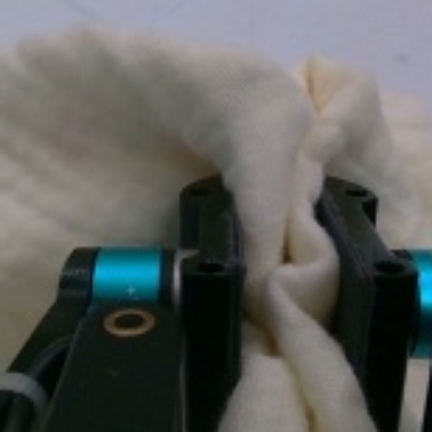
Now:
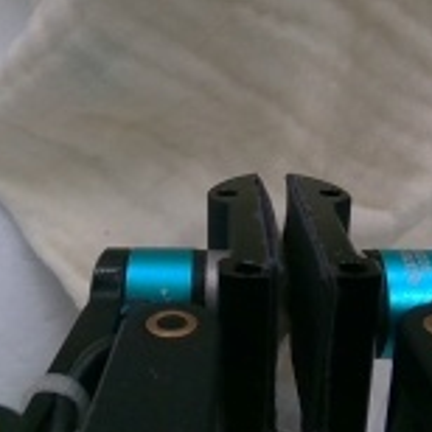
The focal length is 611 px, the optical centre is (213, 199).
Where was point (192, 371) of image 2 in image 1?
on the gripper
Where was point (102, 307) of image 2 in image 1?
on the gripper
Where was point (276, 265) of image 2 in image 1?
on the gripper
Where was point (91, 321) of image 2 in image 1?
on the gripper
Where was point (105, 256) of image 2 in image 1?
on the gripper
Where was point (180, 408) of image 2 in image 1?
on the gripper
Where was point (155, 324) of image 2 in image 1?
on the gripper
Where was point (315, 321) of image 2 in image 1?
on the gripper
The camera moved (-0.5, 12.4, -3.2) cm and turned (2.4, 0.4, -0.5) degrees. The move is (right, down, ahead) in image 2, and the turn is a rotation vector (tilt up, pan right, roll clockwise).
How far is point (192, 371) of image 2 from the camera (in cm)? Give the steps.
Match in image 1: it moves with the camera, so can't triangulate
Depth ≈ 6.3 cm
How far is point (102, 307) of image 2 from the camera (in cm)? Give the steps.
Match in image 1: it moves with the camera, so can't triangulate
Depth ≈ 8.1 cm
